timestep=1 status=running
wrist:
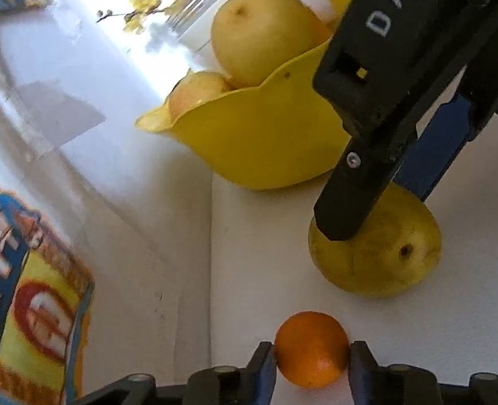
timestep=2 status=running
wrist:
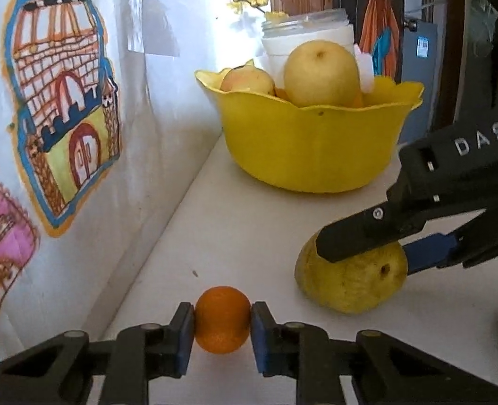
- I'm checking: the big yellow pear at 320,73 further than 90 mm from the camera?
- yes
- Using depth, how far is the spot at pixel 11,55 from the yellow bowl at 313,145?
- 215 mm
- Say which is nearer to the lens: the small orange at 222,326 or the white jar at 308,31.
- the small orange
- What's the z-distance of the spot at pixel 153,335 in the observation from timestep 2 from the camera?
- 97 mm
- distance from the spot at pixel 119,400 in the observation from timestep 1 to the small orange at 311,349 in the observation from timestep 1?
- 75 mm
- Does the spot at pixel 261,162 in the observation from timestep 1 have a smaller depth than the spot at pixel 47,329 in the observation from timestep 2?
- no
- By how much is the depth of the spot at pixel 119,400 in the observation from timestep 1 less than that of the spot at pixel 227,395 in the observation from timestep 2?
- 68 mm
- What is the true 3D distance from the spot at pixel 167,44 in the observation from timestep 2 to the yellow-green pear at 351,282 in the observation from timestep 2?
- 218 mm
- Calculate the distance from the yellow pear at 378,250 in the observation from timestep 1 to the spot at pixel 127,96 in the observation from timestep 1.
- 238 mm
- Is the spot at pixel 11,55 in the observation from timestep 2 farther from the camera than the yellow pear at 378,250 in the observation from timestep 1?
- no
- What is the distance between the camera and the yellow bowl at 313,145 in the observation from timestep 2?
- 264 mm
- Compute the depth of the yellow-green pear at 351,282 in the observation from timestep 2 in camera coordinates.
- 167 mm
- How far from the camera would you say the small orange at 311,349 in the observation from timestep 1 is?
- 135 mm
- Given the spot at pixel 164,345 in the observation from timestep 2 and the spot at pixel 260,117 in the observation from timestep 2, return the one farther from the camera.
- the spot at pixel 260,117 in the observation from timestep 2
